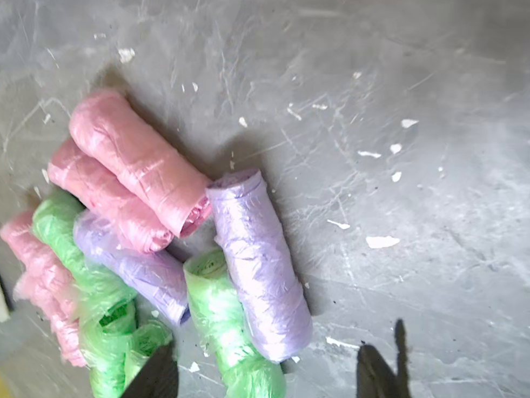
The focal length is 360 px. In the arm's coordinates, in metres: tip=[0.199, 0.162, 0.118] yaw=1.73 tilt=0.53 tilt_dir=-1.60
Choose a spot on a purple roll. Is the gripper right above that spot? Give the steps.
Purple roll: at (252, 240)
Spot straight below the gripper: (371, 191)
Gap right in the image ≈ -0.053 m
Gap up in the image ≈ -0.028 m
Image right, in the arm's axes = (cos(yaw), sin(yaw)) = (cos(1.73), sin(1.73)) = (-0.159, 0.987)
Image up, in the arm's axes = (-sin(yaw), cos(yaw)) = (-0.987, -0.159)
Move = gap right × image right + gap up × image up = -0.053 × (-0.159, 0.987) + (-0.028) × (-0.987, -0.159) = (0.036, -0.048) m
New position = tip + move = (0.199, 0.162) + (0.036, -0.048) = (0.235, 0.114) m
Length of the move = √(0.036² + (-0.048)²) = 0.060 m
Lined up (within 0.02 m)? 0.060 ≥ 0.02, so no
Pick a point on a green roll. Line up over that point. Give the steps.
Green roll: at (255, 382)
Spot straight below the gripper: (371, 191)
Gap right in the image ≈ -0.050 m
Gap up in the image ≈ -0.123 m
Image right, in the arm's axes = (cos(yaw), sin(yaw)) = (cos(1.73), sin(1.73)) = (-0.159, 0.987)
Image up, in the arm's axes = (-sin(yaw), cos(yaw)) = (-0.987, -0.159)
Move = gap right × image right + gap up × image up = -0.050 × (-0.159, 0.987) + (-0.123) × (-0.987, -0.159) = (0.129, -0.030) m
New position = tip + move = (0.199, 0.162) + (0.129, -0.030) = (0.328, 0.132) m
Length of the move = √(0.129² + (-0.030)²) = 0.132 m
Lined up before the move (within 0.02 m)? 0.132 ≥ 0.02, so no
